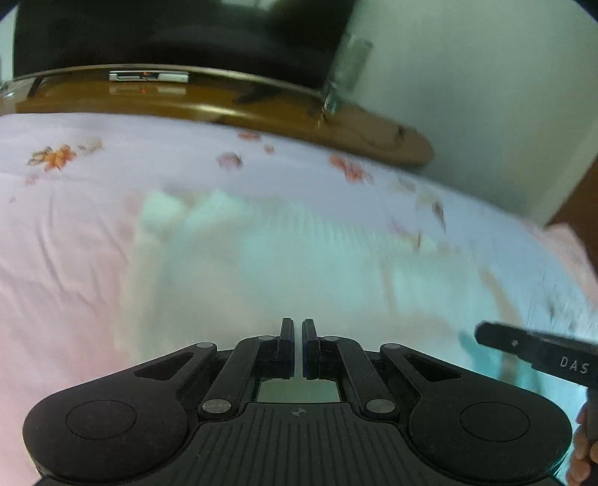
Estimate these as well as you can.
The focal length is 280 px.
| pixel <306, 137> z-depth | 64 centimeters. |
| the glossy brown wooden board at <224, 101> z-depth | 63 centimeters. |
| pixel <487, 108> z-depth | 91 centimeters. |
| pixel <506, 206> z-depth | 132 centimeters. |
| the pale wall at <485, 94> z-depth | 86 centimeters. |
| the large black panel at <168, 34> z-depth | 52 centimeters. |
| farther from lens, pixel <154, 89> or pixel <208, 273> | Pixel <154, 89>. |
